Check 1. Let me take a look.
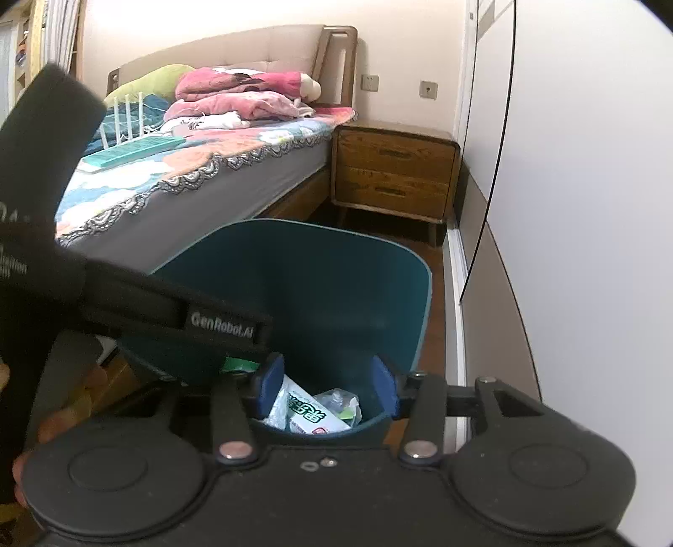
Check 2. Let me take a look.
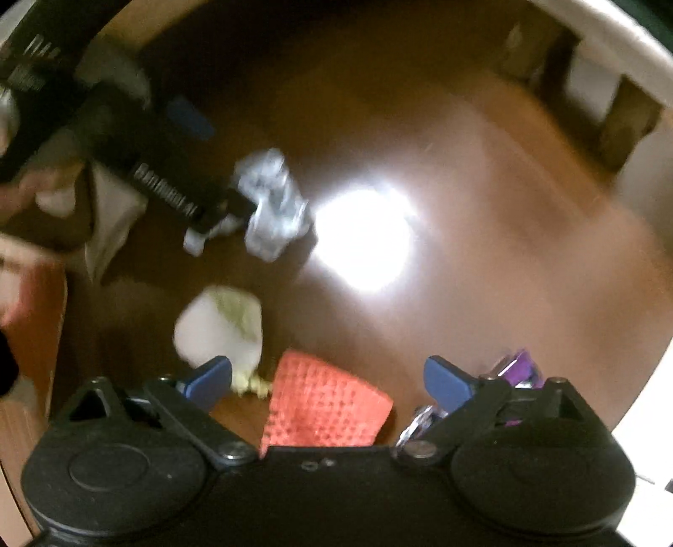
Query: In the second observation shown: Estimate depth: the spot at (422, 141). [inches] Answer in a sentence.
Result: It's about 11.7 inches away.
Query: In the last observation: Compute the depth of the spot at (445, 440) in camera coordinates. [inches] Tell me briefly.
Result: Looks like 2.4 inches.
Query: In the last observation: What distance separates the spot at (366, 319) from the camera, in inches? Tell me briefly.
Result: 10.8 inches, roughly.
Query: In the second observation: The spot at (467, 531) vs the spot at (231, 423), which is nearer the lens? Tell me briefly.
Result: The spot at (467, 531).
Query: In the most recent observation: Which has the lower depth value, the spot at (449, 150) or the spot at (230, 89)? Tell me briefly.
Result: The spot at (449, 150), by the look of it.
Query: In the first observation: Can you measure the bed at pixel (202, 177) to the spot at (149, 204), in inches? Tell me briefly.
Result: Roughly 5.3 inches.
